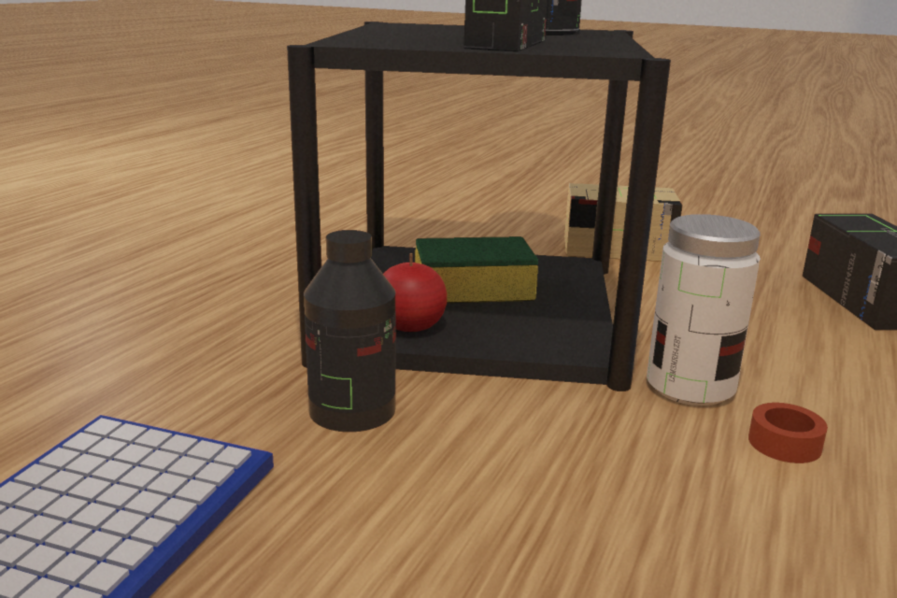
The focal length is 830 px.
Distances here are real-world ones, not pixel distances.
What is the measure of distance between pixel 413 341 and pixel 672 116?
1.321 m

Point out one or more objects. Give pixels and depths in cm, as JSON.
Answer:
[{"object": "jar", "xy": [703, 308], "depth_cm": 57.7}, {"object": "bottle", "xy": [350, 337], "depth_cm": 53.8}]

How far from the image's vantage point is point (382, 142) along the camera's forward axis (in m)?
0.846

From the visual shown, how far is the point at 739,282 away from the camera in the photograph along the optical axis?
570 mm

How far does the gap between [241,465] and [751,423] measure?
13.28 inches

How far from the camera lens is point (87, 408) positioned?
1.918ft

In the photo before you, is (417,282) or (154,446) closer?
(154,446)

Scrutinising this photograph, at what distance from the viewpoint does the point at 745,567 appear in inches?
17.58

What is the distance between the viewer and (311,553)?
44.8 cm

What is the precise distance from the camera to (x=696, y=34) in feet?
13.477

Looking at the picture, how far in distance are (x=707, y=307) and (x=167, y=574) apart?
1.255 feet

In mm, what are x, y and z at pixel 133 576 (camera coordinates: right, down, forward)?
(-155, 137, 408)

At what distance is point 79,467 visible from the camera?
488mm

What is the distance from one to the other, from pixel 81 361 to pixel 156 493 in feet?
0.749

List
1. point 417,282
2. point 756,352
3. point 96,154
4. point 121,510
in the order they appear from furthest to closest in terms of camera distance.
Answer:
point 96,154, point 756,352, point 417,282, point 121,510

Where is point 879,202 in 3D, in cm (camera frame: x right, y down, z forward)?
(60.8, -13.6, 116.9)

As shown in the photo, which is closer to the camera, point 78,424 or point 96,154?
point 78,424

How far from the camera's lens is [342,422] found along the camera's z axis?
56.2 centimetres
